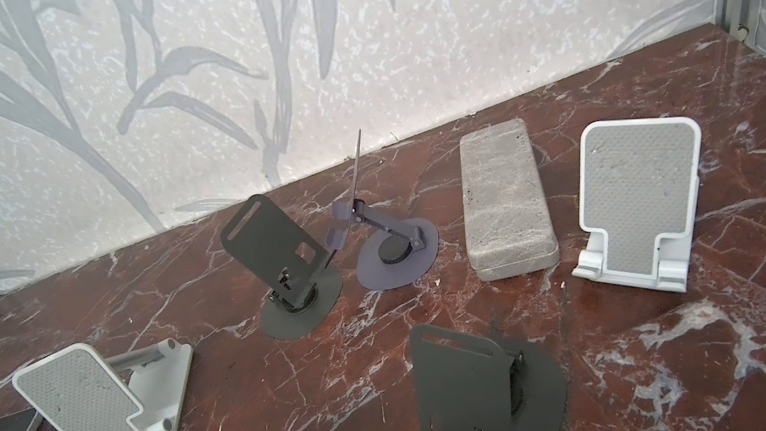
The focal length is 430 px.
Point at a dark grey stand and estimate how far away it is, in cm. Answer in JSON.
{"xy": [489, 384], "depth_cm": 21.6}
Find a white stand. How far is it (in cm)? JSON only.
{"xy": [72, 384], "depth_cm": 31.2}
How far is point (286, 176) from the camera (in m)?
0.612
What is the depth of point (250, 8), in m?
0.477
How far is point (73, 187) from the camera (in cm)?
60.2
